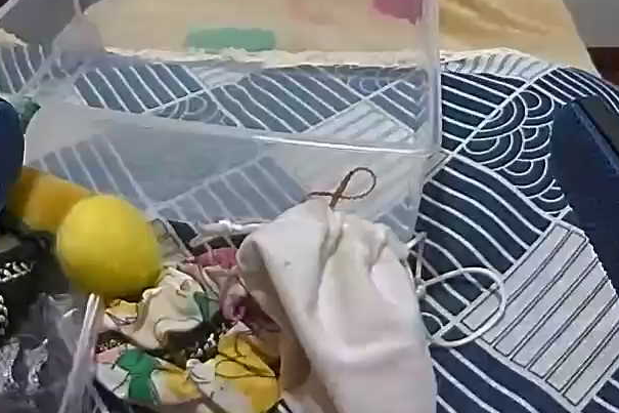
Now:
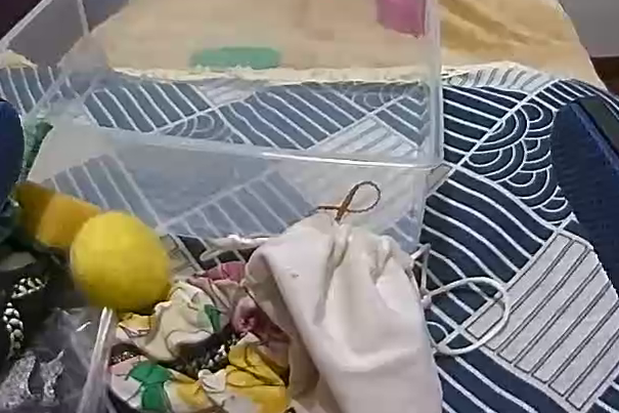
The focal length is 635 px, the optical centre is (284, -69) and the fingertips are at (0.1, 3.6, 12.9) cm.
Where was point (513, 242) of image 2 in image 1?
[510, 232]
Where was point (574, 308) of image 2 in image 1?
[572, 302]
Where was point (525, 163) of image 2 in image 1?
[523, 151]
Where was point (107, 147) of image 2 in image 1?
[98, 128]
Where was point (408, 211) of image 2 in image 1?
[404, 198]
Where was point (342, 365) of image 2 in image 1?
[335, 357]
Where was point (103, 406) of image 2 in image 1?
[89, 395]
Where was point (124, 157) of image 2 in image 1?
[114, 138]
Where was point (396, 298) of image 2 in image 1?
[391, 289]
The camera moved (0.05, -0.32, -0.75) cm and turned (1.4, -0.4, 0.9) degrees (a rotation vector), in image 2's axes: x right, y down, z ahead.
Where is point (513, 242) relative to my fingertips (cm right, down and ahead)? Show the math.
Same point in image 1: (510, 232)
Lens distortion: too large to triangulate
Depth ≈ 27.7 cm
Right of the camera ≈ 11.5 cm
Down from the camera ≈ 15.7 cm
Offset = (right, down, depth) − fingertips = (11.5, 15.7, 27.7) − (0.1, 3.6, 12.9) = (11.4, 12.1, 14.8) cm
Between the fingers? no
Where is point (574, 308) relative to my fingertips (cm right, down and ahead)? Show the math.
Same point in image 1: (572, 302)
Lens distortion: too large to triangulate
Depth ≈ 23.2 cm
Right of the camera ≈ 13.4 cm
Down from the camera ≈ 17.4 cm
Offset = (right, down, depth) − fingertips = (13.4, 17.4, 23.2) − (0.1, 3.6, 12.9) = (13.3, 13.8, 10.3) cm
Between the fingers? no
